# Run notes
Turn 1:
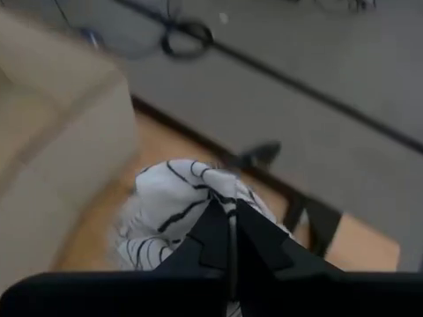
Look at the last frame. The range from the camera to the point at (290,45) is 175 cm.
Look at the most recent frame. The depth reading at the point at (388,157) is 148 cm.
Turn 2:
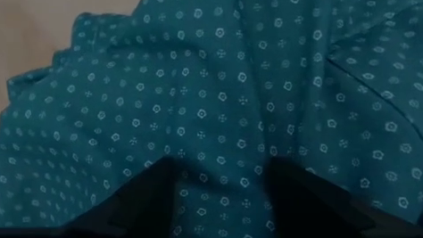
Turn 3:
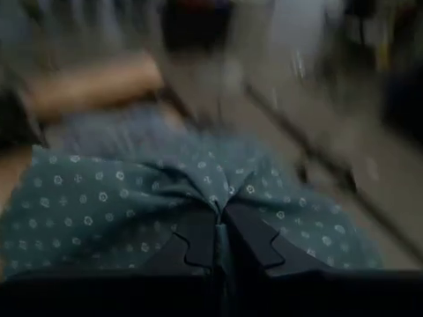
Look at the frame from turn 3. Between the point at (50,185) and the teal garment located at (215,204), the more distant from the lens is the point at (50,185).
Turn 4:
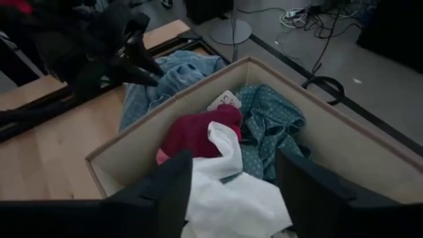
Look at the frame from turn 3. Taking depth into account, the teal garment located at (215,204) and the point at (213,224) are 2 cm apart.
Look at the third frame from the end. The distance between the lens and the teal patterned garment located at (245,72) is 11 cm.
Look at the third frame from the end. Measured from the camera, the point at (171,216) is 9 cm away.
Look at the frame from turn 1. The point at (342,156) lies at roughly 146 cm from the camera.
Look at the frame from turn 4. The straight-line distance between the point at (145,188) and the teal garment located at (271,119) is 29 cm.
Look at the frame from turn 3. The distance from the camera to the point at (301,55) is 237 cm.
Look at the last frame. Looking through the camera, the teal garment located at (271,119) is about 34 cm away.
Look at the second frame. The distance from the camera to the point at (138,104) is 13 cm.
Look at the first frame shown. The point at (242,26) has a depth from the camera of 177 cm.
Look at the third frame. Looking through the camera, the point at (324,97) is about 207 cm away.
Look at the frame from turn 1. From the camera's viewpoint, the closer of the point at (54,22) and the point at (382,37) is the point at (54,22).
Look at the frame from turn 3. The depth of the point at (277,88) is 206 cm.
